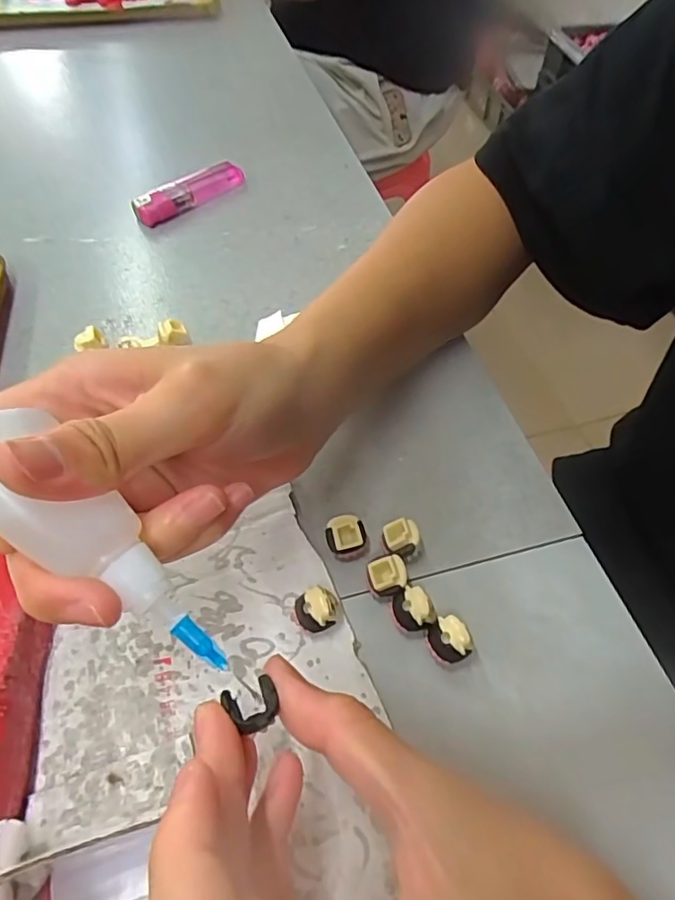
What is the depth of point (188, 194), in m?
0.385
